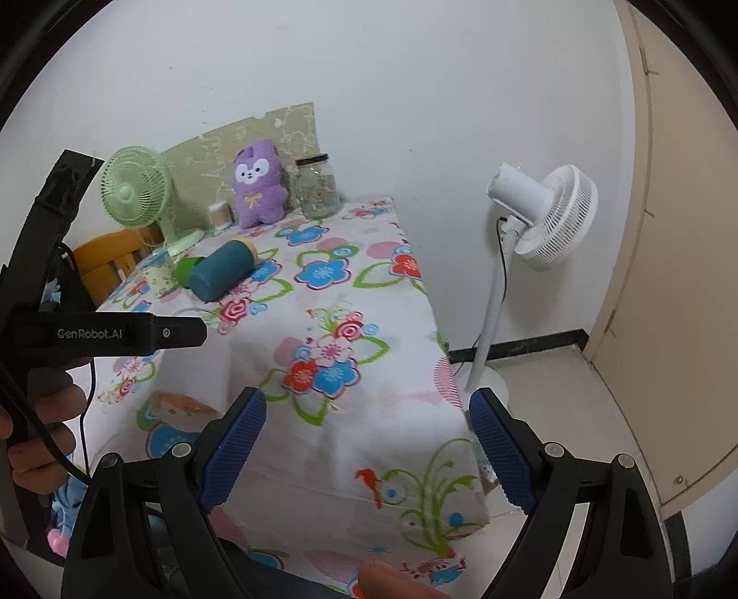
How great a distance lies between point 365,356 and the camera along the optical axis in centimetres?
25.5

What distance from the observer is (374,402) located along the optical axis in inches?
8.39

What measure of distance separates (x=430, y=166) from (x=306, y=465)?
28.68 inches

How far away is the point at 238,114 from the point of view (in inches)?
21.69

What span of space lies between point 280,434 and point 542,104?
0.954 metres

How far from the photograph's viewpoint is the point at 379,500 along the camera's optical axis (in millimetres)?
150

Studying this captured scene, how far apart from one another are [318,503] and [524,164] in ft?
2.918

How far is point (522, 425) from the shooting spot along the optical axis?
0.080m

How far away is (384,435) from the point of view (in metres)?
0.189

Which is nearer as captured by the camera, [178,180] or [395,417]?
[395,417]

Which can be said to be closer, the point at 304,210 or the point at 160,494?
the point at 160,494

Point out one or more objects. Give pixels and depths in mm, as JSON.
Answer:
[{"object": "white floor fan", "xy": [540, 217], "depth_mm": 542}, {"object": "table", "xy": [406, 443], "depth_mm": 182}]

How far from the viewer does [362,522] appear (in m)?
0.139

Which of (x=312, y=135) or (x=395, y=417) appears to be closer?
(x=395, y=417)

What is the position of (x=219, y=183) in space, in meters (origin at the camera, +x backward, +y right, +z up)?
(-0.659, -0.412, 0.368)

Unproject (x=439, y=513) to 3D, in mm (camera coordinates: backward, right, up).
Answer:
(-138, 45, -121)

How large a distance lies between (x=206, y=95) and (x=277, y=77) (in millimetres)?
204

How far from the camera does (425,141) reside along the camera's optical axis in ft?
2.053
